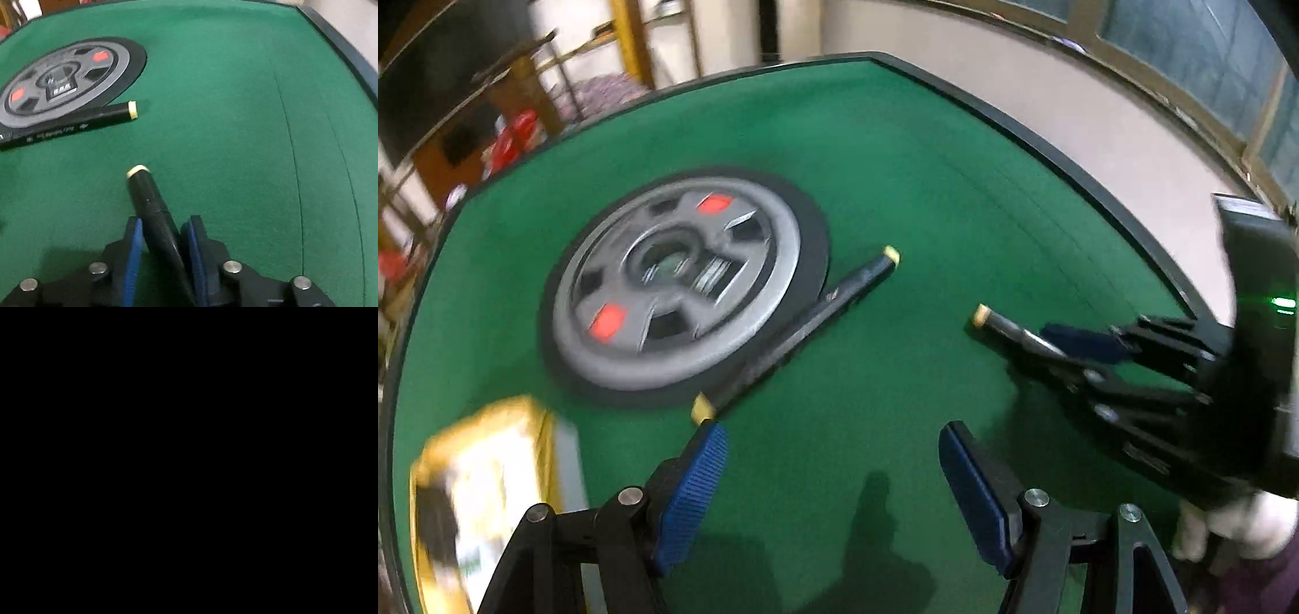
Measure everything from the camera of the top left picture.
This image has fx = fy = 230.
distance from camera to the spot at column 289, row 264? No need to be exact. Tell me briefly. Approximately 11 centimeters.
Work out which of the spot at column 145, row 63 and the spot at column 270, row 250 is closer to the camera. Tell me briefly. I'd say the spot at column 270, row 250.
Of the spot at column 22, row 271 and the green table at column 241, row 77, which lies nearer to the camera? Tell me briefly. That would be the spot at column 22, row 271.
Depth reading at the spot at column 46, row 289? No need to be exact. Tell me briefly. The depth is 6 centimeters.
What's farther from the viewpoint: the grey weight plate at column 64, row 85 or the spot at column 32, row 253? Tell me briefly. Farther: the grey weight plate at column 64, row 85
